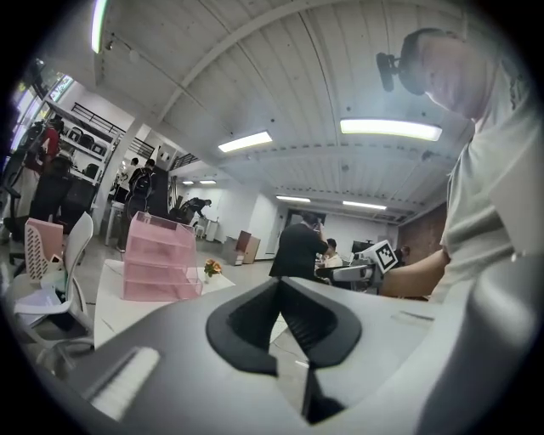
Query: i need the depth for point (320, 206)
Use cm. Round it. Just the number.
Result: 507
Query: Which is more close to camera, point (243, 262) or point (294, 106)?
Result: point (294, 106)
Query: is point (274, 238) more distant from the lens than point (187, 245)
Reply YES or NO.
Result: YES
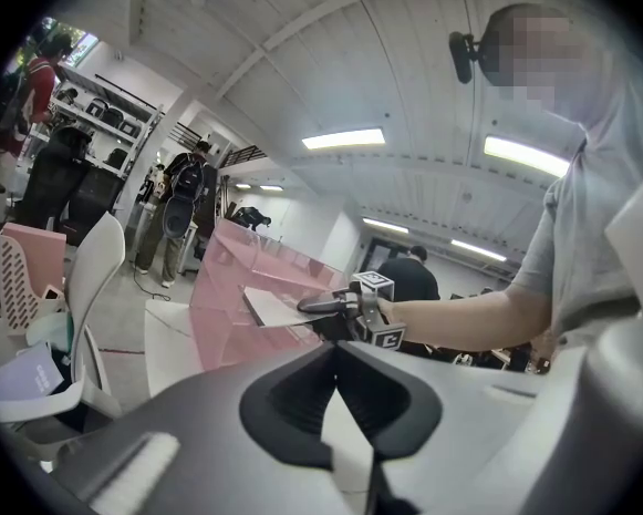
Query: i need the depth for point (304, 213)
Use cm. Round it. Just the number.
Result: 456
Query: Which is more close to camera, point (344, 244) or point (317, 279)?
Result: point (317, 279)
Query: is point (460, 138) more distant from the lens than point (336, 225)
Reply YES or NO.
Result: NO
